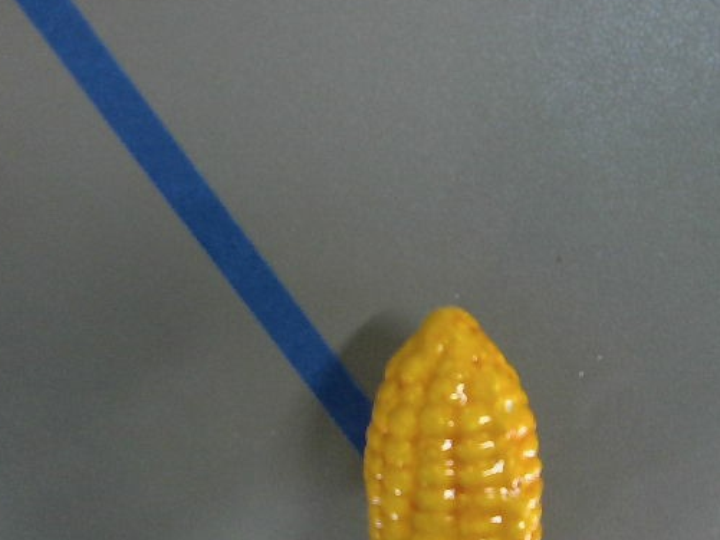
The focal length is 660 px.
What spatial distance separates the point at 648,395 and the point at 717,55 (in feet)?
0.275

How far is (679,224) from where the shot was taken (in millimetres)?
156

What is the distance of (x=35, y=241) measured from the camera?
155mm

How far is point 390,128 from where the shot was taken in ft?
0.497

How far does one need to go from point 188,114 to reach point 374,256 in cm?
5.3

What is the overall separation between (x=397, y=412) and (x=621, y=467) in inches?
2.88

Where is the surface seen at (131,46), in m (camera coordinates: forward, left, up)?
(0.147, 0.051, 0.050)

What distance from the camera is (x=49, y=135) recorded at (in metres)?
0.150

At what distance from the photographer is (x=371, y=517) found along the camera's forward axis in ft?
0.436

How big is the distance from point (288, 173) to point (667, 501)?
12.7 centimetres

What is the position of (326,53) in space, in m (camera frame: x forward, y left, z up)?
(0.148, 0.007, 0.049)

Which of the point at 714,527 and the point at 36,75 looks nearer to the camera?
the point at 36,75

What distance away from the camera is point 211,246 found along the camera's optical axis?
15.5cm

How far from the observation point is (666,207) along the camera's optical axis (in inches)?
6.13

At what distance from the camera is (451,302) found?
6.24 inches

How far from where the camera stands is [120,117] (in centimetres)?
15.0

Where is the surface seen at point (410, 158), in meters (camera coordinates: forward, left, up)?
(0.153, -0.012, 0.026)

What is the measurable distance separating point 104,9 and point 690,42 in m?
0.133

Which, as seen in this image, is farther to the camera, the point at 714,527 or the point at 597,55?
the point at 714,527
